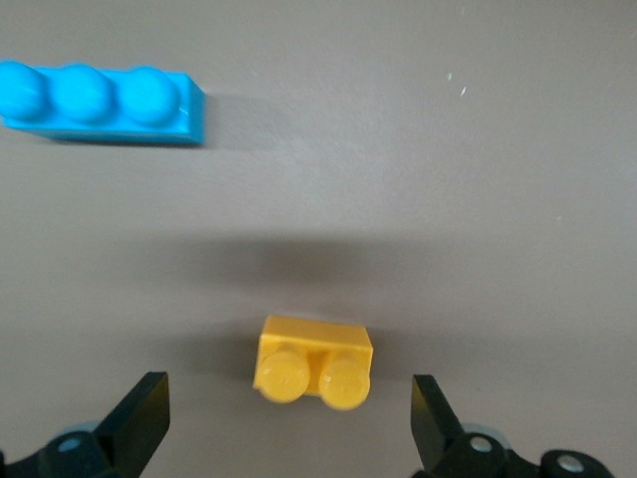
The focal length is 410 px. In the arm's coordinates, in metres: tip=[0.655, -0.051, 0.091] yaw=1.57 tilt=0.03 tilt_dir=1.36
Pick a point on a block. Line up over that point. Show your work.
Block: pixel (313, 358)
Spot straight below the gripper: (297, 308)
Gap right in the image ~ 0.009 m
Gap up in the image ~ -0.018 m
Image right, in the arm's axes = (cos(yaw), sin(yaw)) = (cos(1.57), sin(1.57)) = (0.001, 1.000)
Image up, in the arm's axes = (-sin(yaw), cos(yaw)) = (-1.000, 0.001)
Move = gap right * image right + gap up * image up = 0.009 * (0.001, 1.000) + (-0.018) * (-1.000, 0.001) = (0.018, 0.009) m
New position = tip + move = (0.655, -0.051) + (0.018, 0.009) = (0.673, -0.042) m
Length of the move = sqrt(0.018**2 + 0.009**2) = 0.02012 m
Already lined up (within 0.02 m)? 0.02012 >= 0.02, so no
